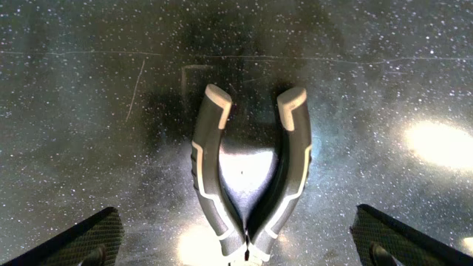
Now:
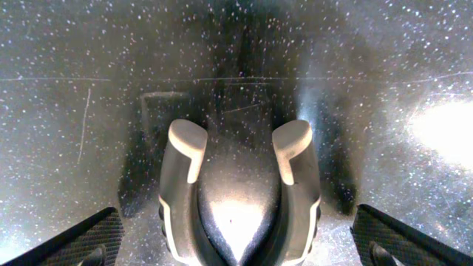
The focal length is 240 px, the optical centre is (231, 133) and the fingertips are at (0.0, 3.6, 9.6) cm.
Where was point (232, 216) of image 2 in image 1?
[243, 167]
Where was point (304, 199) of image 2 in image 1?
[300, 143]
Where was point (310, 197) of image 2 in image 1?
[304, 142]
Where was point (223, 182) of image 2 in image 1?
[238, 138]
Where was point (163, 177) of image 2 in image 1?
[199, 126]
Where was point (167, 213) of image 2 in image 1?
[200, 155]
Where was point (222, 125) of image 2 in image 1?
[240, 92]
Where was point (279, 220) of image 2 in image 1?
[280, 168]
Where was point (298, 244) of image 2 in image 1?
[296, 180]
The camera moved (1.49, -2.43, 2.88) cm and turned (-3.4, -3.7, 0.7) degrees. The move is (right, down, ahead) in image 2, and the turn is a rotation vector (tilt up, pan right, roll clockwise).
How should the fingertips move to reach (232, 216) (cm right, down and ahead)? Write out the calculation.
Match in image 1: (243, 167)
Lens distortion: small
With the camera's turn undone = (243, 167) rotated by (3.4, 3.7, -0.7) degrees = (259, 152)
Shift in y = 152 − 216 = -64 px
Pixels from centre = 152 − 133 = 19 px
Depth = (focal length × move down − pixels from centre × move ahead) ÷ shift = (240 × (-2.43) − 19 × 2.88) ÷ (-64) = (-583.2 − 54.72) ÷ (-64) = -637.92 ÷ (-64) = 10.0 cm
Right of the camera = (x − centre x) × depth ÷ focal length = (232 − 231) × 10.0 ÷ 240 = 0.0 cm
Down from the camera = (y − centre y) × depth ÷ focal length = (216 − 133) × 10.0 ÷ 240 = 3.5 cm
From the fingertips = (right, down, depth) − fingertips = (0.0, 3.5, 10.0) − (0.0, 3.6, 9.6) = (0.0, -0.1, 0.4) cm
If I closed now, would that point be between the fingertips? yes
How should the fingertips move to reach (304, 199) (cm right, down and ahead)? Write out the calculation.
Match in image 1: (300, 143)
Lens distortion: small
With the camera's turn undone = (300, 143) rotated by (3.4, 3.7, -0.7) degrees = (317, 128)
Shift in y = 128 − 199 = -71 px
Pixels from centre = 128 − 133 = -5 px
Depth = (focal length × move down − pixels from centre × move ahead) ÷ shift = (240 × (-2.43) − (-5) × 2.88) ÷ (-71) = (-583.2 − (-14.4)) ÷ (-71) = -568.8 ÷ (-71) = 8.0 cm
Right of the camera = (x − centre x) × depth ÷ focal length = (304 − 231) × 8.0 ÷ 240 = 2.4 cm
Down from the camera = (y − centre y) × depth ÷ focal length = (199 − 133) × 8.0 ÷ 240 = 2.2 cm
From the fingertips = (right, down, depth) − fingertips = (2.4, 2.2, 8.0) − (0.0, 3.6, 9.6) = (2.4, -1.4, -1.6) cm
If I closed now, would that point be between the fingertips? no
